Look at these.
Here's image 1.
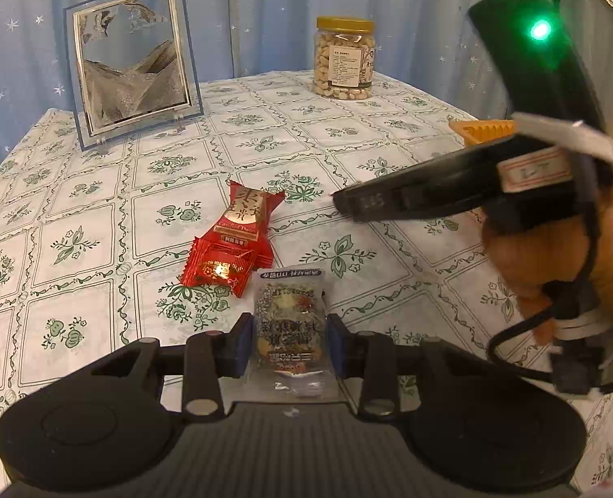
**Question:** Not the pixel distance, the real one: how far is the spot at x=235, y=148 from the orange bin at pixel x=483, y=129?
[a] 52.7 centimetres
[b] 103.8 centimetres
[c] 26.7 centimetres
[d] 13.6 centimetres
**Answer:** [c] 26.7 centimetres

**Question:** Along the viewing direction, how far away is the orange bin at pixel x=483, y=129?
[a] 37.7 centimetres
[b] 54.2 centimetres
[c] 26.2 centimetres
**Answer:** [c] 26.2 centimetres

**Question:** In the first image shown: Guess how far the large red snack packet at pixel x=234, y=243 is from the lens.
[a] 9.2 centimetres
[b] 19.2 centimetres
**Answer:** [b] 19.2 centimetres

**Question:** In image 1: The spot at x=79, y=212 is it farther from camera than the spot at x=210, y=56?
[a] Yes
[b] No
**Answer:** [b] No

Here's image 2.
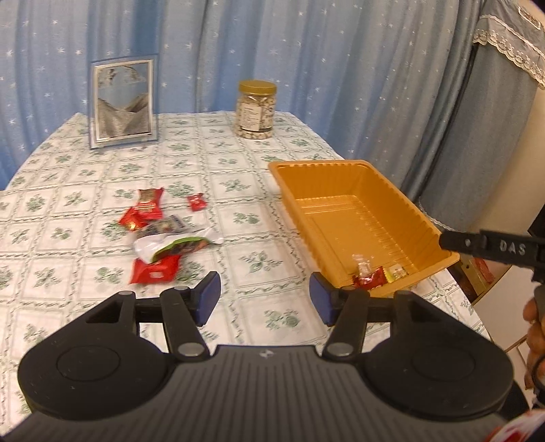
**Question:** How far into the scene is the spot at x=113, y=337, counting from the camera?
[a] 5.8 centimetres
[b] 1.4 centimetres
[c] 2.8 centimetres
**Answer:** [a] 5.8 centimetres

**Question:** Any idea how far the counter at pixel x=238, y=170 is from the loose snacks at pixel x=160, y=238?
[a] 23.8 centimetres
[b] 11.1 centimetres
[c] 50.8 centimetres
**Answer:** [a] 23.8 centimetres

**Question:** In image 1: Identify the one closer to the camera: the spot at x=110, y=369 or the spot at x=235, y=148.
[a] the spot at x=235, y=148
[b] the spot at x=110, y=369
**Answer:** [b] the spot at x=110, y=369

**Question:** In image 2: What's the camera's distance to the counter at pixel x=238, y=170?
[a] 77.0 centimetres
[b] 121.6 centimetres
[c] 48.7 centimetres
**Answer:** [c] 48.7 centimetres

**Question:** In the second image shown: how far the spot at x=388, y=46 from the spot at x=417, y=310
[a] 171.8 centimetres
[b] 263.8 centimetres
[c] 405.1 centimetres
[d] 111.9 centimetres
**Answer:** [d] 111.9 centimetres

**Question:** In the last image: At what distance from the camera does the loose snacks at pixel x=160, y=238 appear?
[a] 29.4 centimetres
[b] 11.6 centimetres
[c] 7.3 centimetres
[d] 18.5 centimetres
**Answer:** [a] 29.4 centimetres

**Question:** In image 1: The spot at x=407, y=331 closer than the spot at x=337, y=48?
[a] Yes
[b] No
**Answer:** [a] Yes

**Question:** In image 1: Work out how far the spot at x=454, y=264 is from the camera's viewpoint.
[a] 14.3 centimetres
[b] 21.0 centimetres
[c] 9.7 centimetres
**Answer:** [b] 21.0 centimetres

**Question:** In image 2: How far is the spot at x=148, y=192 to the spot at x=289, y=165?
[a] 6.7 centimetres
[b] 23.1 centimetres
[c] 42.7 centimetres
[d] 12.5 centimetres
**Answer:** [b] 23.1 centimetres

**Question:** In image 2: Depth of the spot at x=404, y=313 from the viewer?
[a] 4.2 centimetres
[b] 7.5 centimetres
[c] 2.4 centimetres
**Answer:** [b] 7.5 centimetres

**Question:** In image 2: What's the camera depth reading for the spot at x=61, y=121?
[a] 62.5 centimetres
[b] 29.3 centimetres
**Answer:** [a] 62.5 centimetres

